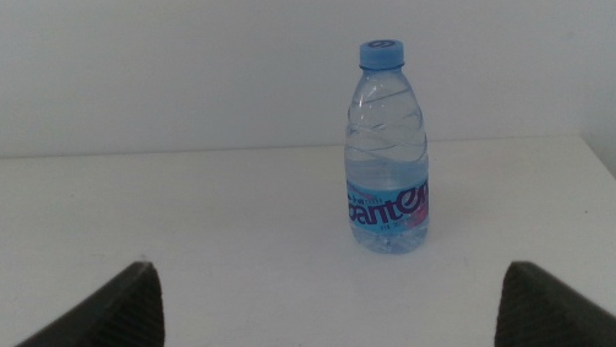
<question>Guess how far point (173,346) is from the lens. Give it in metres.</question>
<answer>Depth: 0.374 metres.</answer>
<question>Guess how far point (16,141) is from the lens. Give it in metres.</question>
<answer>Depth: 0.713 metres.</answer>
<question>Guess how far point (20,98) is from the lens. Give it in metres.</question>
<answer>Depth: 0.682 metres.</answer>
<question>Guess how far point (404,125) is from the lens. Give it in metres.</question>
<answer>Depth: 0.400 metres.</answer>
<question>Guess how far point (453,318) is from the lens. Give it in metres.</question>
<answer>Depth: 0.375 metres.</answer>
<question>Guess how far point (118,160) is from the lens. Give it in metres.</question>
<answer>Depth: 0.674 metres.</answer>
